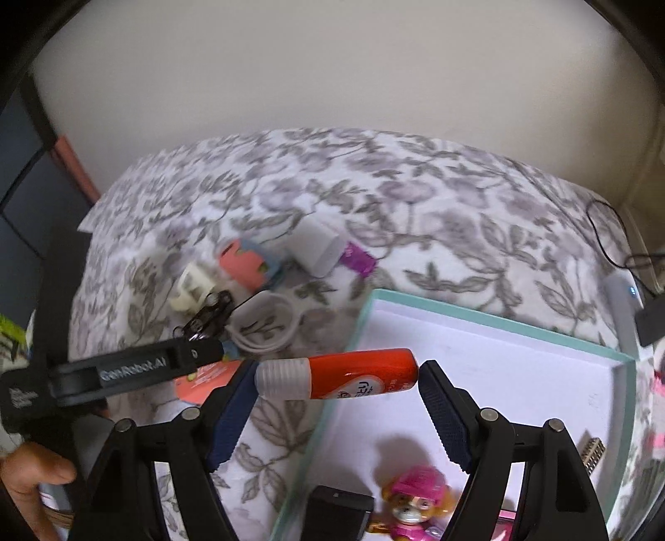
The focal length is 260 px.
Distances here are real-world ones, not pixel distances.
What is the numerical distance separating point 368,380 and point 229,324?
13.4cm

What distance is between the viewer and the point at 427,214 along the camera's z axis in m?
0.255

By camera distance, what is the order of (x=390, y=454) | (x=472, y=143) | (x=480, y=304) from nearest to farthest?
(x=390, y=454), (x=480, y=304), (x=472, y=143)

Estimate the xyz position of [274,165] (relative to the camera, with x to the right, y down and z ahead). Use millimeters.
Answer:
(-95, -194, 346)

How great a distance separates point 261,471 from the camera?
156mm

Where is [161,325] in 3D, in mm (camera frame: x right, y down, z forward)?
(-193, 36, 232)

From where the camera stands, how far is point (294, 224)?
0.883ft

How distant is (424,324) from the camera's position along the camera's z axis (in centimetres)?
19.6

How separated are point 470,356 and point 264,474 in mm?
184

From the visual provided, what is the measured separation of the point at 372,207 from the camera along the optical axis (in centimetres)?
26.9

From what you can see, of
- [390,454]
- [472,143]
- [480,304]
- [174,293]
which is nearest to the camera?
[390,454]

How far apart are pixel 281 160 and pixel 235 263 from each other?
0.211 meters

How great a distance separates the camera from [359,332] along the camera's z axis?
0.181 m

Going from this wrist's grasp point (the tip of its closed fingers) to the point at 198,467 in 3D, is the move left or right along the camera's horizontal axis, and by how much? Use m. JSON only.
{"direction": "left", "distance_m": 0.037}

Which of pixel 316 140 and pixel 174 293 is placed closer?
pixel 174 293

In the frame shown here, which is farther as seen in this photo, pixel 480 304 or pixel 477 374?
pixel 480 304

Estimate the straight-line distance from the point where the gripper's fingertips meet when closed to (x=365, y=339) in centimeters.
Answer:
7.0

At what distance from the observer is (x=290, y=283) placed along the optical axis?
9.29 inches

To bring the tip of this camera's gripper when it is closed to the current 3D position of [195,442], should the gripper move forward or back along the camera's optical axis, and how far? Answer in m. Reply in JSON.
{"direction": "back", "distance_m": 0.070}

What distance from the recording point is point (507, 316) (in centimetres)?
19.1

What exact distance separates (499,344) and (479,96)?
36.8 centimetres

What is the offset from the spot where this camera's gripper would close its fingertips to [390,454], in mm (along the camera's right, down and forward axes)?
(36, 77, 23)

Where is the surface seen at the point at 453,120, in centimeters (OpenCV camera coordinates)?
(18.7, -27.7, 31.3)

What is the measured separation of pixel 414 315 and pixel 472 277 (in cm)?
7.2

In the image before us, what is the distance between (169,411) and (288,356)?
0.134 m

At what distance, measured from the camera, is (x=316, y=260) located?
0.704ft

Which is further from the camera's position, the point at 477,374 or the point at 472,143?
the point at 472,143
